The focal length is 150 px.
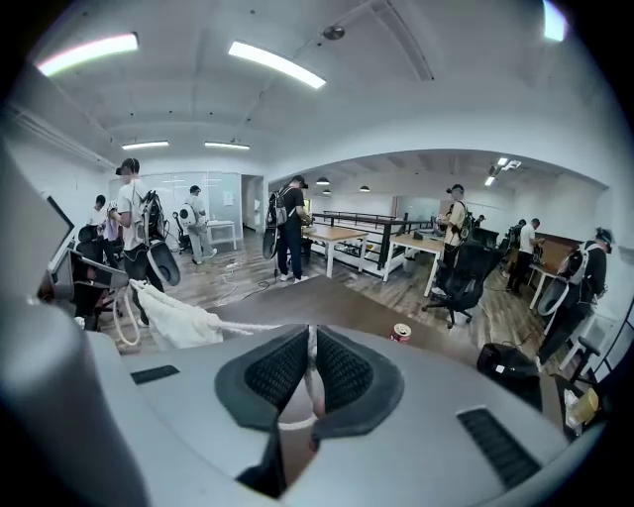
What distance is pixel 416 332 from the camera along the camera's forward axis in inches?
16.78

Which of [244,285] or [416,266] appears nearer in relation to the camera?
[244,285]

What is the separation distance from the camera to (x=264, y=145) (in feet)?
14.650

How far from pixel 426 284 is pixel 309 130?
14.138ft

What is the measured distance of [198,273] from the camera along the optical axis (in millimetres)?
2294

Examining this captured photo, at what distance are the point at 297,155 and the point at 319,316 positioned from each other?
4314mm

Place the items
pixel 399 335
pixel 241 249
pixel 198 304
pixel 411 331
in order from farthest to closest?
pixel 241 249, pixel 198 304, pixel 411 331, pixel 399 335

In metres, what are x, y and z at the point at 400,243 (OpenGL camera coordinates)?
(1.284, 0.100, -2.068)

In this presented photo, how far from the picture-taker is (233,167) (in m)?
4.188

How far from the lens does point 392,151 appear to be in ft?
6.504

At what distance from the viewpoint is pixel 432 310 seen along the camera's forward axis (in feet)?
5.162

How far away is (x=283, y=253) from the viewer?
2.207m

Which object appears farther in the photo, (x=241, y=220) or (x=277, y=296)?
(x=241, y=220)

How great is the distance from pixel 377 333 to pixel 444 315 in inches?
72.28

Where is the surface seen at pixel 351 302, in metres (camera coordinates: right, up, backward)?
(0.155, -0.229, -0.617)

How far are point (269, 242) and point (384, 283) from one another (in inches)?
76.05

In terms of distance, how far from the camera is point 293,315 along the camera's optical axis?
0.528 meters
